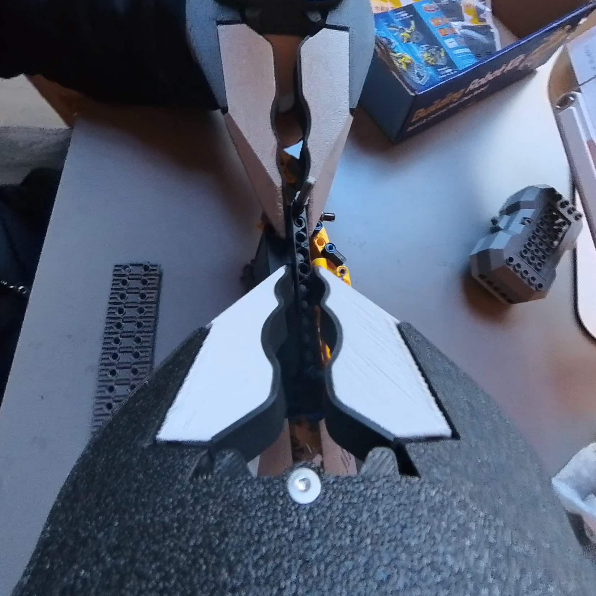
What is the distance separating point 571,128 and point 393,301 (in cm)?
18.7

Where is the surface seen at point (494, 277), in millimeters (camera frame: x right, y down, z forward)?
(160, -17, 231)

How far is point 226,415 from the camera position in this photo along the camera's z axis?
0.07 m

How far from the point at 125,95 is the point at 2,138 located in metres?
1.28

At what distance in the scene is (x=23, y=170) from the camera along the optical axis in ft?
3.46

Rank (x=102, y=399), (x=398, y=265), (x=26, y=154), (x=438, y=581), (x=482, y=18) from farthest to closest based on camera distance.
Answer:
(x=26, y=154) → (x=482, y=18) → (x=398, y=265) → (x=102, y=399) → (x=438, y=581)

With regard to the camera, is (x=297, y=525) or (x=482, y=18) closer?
(x=297, y=525)

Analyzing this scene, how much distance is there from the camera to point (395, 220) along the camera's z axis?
0.911ft

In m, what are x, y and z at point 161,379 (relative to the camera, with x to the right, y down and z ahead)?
(-0.036, 0.021, 0.078)

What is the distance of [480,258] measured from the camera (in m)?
0.24

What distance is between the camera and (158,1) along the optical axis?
0.687 ft

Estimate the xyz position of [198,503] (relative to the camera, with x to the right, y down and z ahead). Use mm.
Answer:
(-16, 35, 50)

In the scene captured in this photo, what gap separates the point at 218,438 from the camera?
0.208ft

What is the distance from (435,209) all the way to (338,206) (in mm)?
96

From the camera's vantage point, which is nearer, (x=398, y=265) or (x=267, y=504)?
(x=267, y=504)

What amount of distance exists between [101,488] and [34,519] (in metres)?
0.24

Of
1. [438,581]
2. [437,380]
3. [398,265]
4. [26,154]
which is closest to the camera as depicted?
[438,581]

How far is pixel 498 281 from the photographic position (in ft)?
0.76

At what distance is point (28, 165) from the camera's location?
106.3cm

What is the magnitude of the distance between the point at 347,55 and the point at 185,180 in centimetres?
19.1

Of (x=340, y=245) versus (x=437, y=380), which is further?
(x=340, y=245)

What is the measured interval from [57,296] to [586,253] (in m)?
0.48

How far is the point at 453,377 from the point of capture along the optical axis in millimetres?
77
